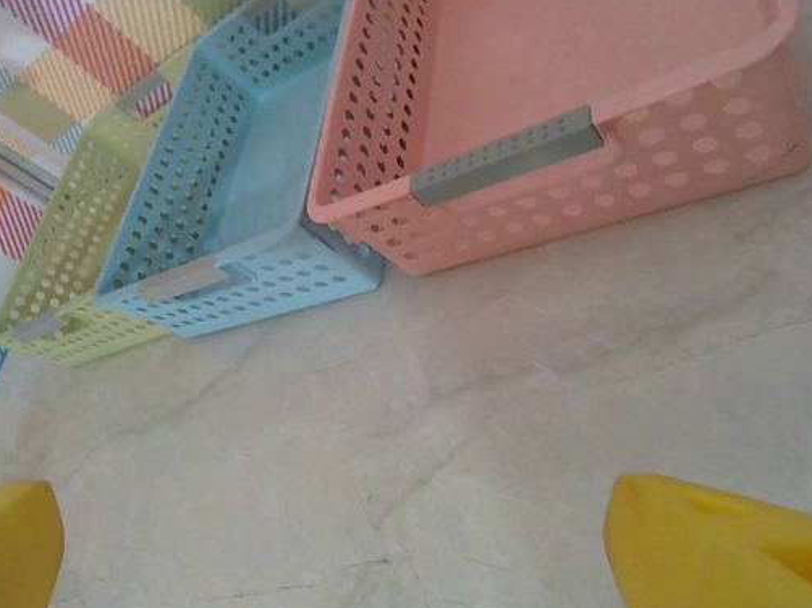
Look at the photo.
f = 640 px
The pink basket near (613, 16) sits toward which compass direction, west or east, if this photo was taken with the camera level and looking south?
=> west
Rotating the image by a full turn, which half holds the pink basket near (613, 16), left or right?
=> right
